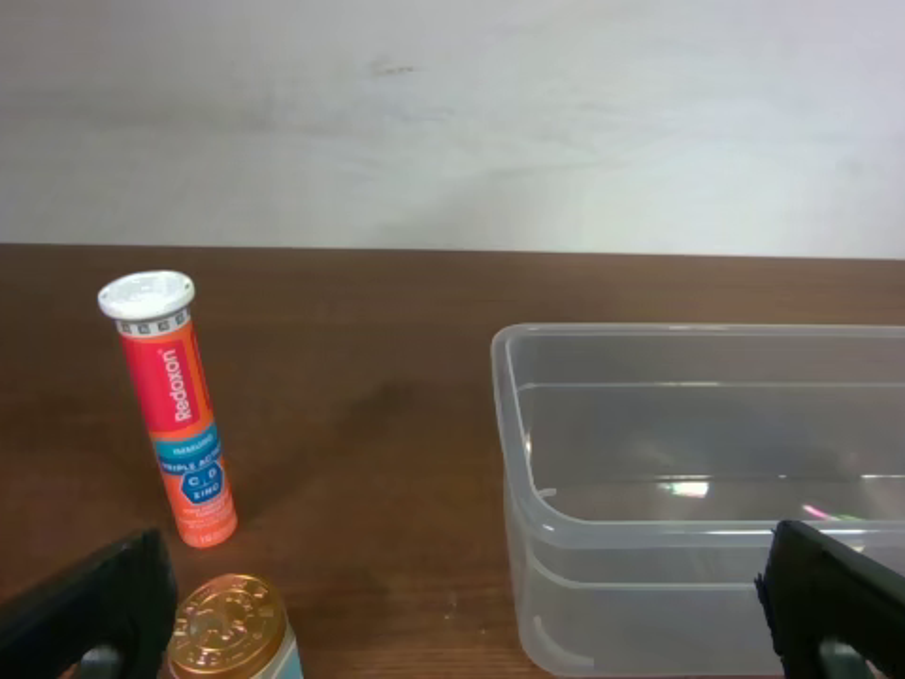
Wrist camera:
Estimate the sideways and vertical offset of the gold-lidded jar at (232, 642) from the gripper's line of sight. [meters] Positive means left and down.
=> [0.081, 0.110]
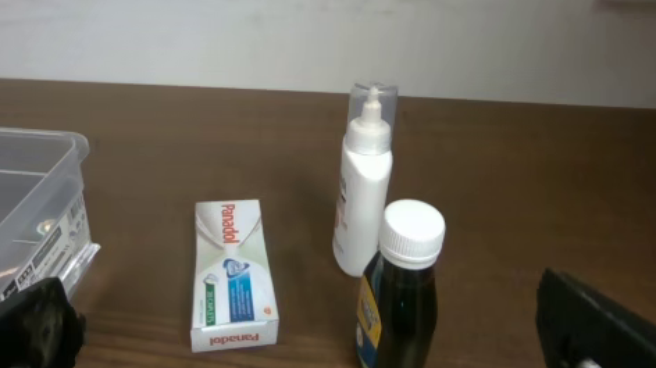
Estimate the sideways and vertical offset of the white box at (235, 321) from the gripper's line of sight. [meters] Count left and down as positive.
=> [0.030, 0.137]
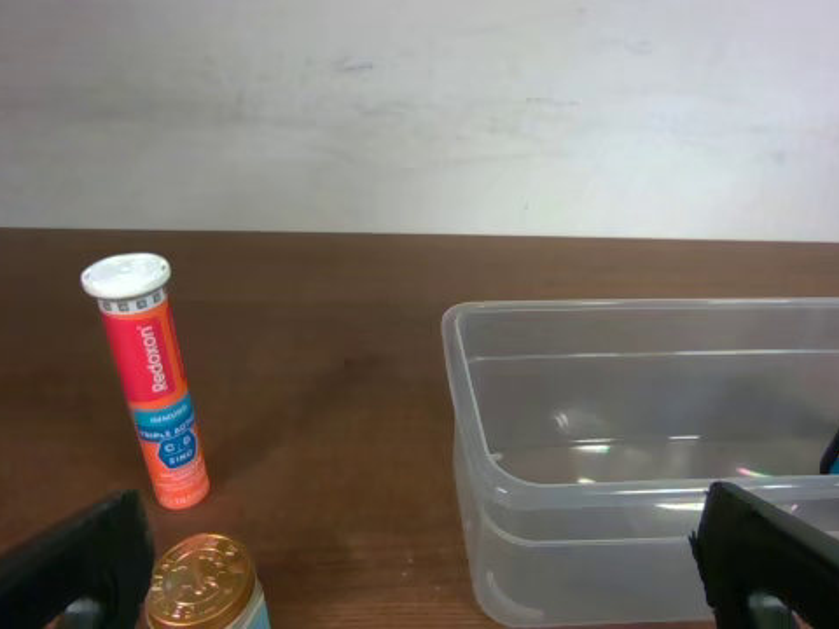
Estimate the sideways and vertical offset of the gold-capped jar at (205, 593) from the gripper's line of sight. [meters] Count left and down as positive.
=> [0.082, 0.110]
